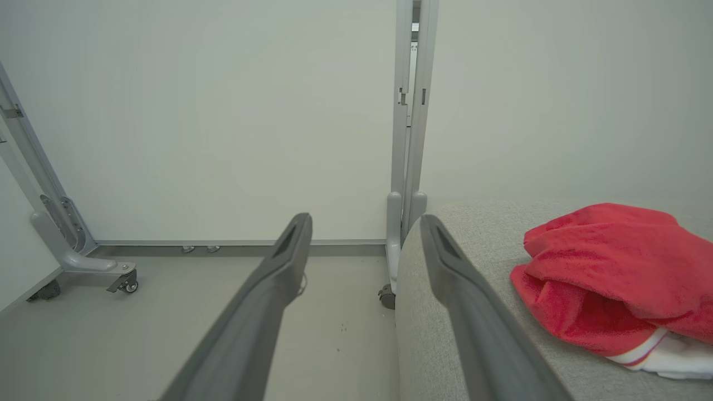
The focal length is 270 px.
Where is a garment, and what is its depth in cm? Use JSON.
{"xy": [615, 280], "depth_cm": 18.9}
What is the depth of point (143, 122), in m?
0.674
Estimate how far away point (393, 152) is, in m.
0.696
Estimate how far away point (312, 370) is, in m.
0.559
